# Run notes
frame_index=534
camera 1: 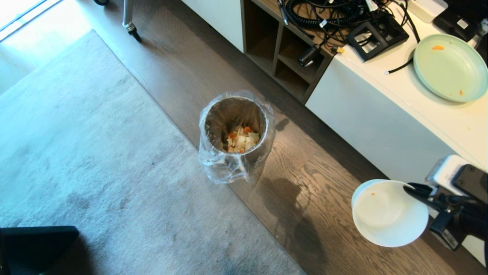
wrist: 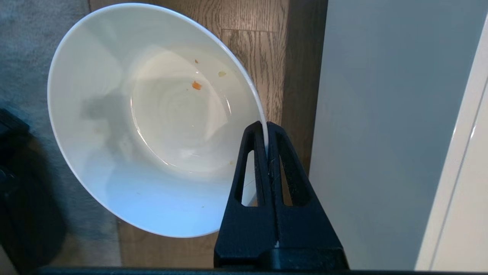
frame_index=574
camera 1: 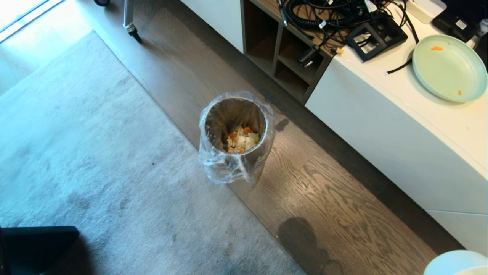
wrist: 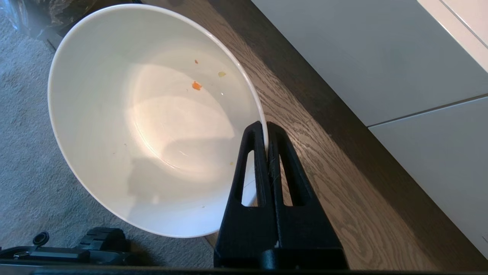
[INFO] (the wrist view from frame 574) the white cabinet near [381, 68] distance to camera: 0.37 m
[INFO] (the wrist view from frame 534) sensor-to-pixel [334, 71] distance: 0.44 m
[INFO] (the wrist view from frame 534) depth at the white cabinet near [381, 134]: 0.31 m
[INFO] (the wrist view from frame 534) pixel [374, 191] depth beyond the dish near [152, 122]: 0.14 m
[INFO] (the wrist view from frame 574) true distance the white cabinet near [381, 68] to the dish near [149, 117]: 0.35 m
